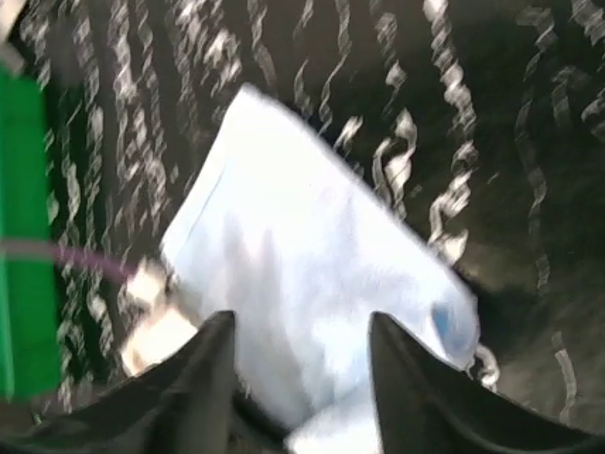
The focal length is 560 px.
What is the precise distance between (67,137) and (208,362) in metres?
0.562

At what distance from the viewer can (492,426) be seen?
0.073 metres

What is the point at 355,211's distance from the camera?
372mm

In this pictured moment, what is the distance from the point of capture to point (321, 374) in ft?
1.260

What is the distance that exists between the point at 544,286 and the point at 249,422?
0.200m

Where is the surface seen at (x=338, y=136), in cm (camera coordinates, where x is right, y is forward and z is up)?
(2.5, 38.6, 6.2)

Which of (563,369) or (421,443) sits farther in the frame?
(563,369)

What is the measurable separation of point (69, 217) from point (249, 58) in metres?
0.293

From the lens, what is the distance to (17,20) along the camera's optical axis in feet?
2.187

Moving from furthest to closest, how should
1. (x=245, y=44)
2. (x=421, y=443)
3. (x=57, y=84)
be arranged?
(x=57, y=84), (x=245, y=44), (x=421, y=443)

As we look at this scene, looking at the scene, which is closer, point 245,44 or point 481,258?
point 481,258

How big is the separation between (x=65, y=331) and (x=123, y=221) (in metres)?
0.168

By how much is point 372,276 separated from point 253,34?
212 millimetres

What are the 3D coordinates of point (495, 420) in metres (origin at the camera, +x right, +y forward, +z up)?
(0.027, 0.075, -0.027)

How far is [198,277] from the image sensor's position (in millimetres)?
462

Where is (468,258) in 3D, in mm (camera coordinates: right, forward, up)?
(99, 329, -19)

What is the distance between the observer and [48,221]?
627 millimetres

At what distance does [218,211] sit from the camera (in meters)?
0.447

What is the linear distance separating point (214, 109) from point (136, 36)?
133 mm

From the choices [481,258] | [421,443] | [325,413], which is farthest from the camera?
[325,413]

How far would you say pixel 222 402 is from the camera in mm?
127

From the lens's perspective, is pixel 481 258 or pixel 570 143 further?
pixel 481 258

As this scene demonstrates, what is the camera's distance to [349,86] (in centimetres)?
38.1
